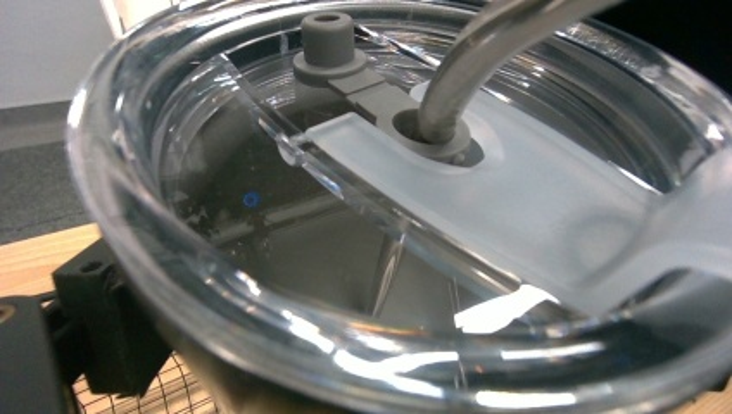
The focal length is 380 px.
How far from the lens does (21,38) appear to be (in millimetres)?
1138

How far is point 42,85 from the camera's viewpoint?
123.8cm

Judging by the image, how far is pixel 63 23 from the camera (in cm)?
117.9

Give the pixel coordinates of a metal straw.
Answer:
[482,52]

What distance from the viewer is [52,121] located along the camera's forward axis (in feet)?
4.244

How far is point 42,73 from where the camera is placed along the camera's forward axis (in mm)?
1220

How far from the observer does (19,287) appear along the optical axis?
265 mm

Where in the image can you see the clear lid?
(173,285)
